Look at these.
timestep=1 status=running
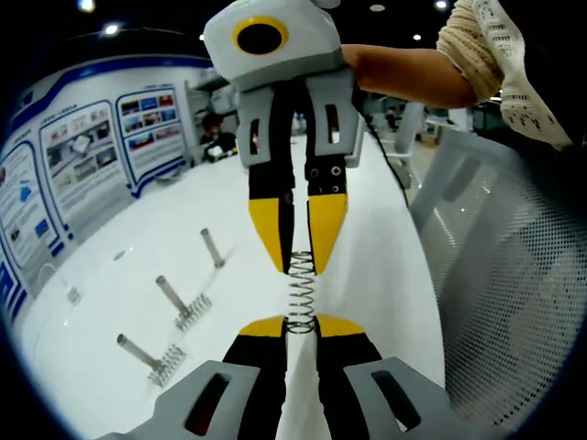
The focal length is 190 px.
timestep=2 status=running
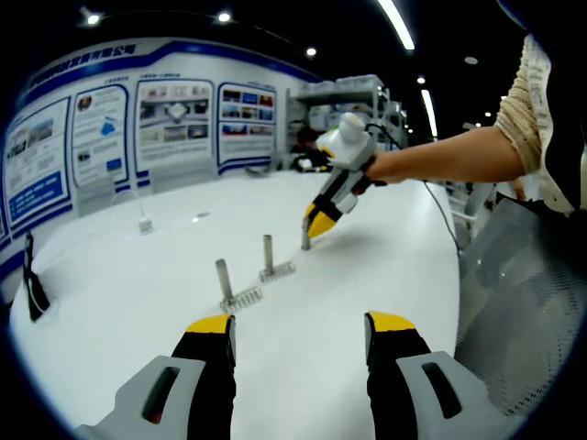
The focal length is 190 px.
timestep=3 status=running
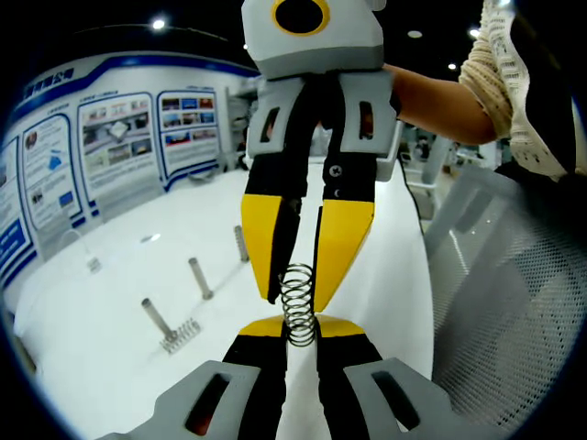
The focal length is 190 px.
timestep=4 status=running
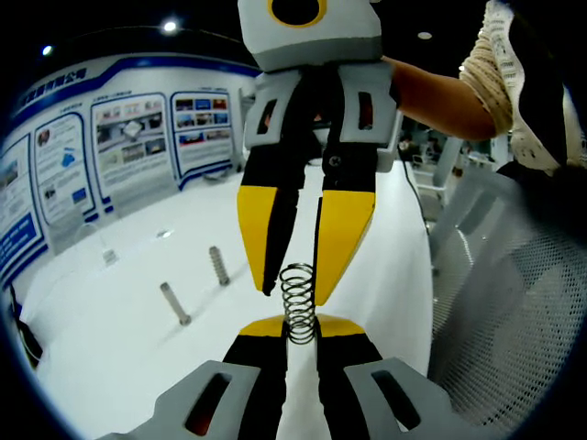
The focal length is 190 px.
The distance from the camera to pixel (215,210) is 57.3 cm.
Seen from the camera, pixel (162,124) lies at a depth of 159.3 cm.
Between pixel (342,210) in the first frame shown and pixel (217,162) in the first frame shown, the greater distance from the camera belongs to pixel (217,162) in the first frame shown.
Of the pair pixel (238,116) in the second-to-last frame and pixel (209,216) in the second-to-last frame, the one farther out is pixel (238,116) in the second-to-last frame.
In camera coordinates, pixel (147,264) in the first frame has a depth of 27.7 cm.
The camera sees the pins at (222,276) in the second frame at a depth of 19.6 cm.
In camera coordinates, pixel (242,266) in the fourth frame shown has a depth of 28.9 cm.
